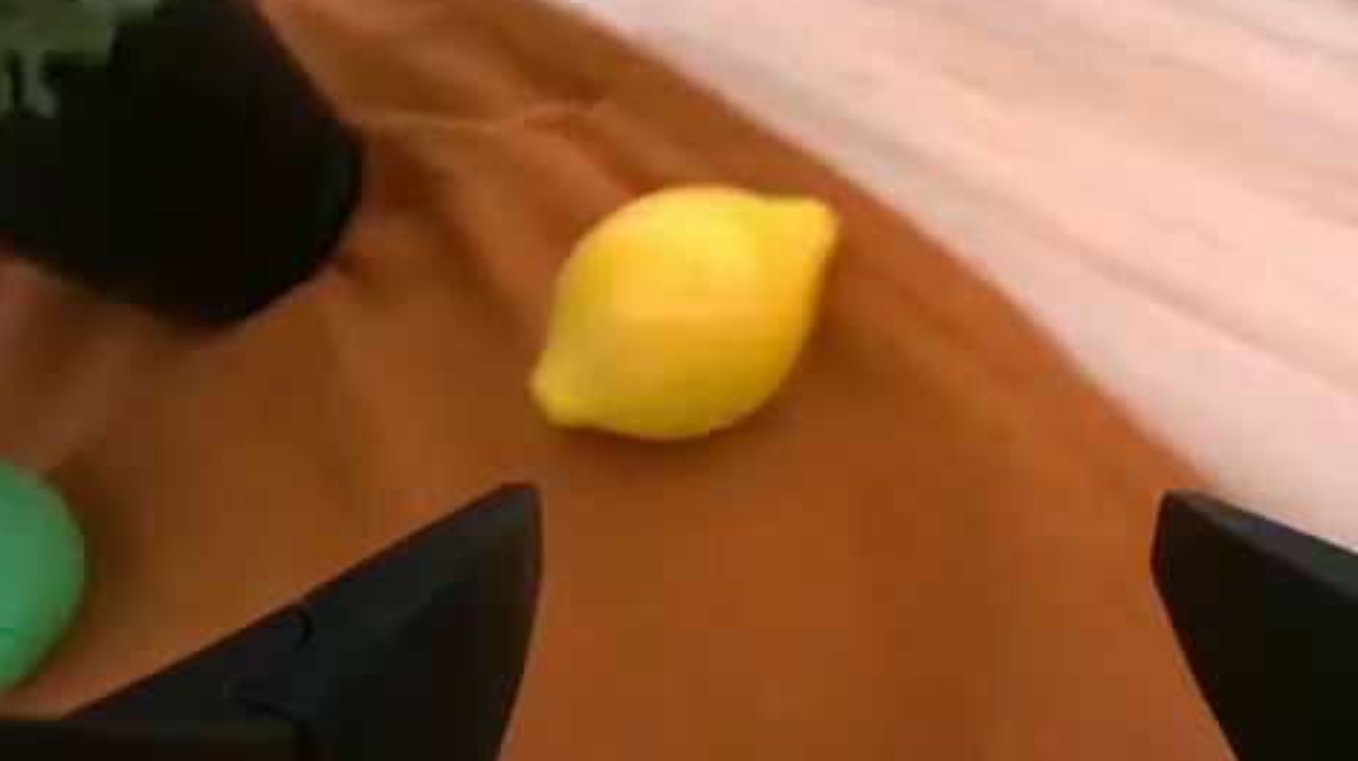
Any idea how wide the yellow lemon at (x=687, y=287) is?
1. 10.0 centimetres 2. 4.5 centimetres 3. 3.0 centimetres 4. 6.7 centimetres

2. 4.5 centimetres

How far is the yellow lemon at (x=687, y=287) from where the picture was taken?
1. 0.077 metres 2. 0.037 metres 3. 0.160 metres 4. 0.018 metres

3. 0.160 metres

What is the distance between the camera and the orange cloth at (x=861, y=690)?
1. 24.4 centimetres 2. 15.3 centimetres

2. 15.3 centimetres

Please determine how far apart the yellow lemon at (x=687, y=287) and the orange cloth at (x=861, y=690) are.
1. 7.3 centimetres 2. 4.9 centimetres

1. 7.3 centimetres

